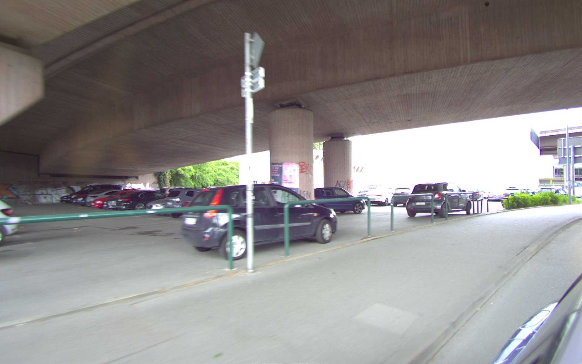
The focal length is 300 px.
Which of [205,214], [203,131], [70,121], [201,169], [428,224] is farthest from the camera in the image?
[201,169]

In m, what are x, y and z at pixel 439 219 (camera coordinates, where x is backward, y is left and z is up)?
(-11.14, -5.63, -1.47)

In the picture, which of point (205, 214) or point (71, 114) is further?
point (71, 114)

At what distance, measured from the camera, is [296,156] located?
40.9ft

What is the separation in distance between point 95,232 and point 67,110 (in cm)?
1229

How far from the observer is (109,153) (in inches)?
917

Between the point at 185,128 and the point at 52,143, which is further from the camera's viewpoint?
the point at 52,143

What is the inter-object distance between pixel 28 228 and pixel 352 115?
15692mm

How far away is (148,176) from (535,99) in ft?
145

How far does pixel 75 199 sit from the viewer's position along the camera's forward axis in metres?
26.3

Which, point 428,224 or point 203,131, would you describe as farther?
point 203,131

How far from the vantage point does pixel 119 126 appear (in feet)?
58.5

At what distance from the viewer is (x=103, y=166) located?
3037cm

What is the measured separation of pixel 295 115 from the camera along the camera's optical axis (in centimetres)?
1250

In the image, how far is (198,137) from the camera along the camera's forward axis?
19.1m

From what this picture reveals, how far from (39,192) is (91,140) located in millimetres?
21966

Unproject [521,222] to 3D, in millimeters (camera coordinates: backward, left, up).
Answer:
(-10361, -8069, -1449)

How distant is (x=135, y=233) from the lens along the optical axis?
10.8 m

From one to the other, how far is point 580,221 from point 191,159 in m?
25.6

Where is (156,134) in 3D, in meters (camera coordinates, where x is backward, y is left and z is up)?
(-18.11, 7.84, 2.54)

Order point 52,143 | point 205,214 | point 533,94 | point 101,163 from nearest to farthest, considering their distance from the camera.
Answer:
point 205,214, point 533,94, point 52,143, point 101,163

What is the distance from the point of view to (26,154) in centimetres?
3401

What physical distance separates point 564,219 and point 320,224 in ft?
34.2
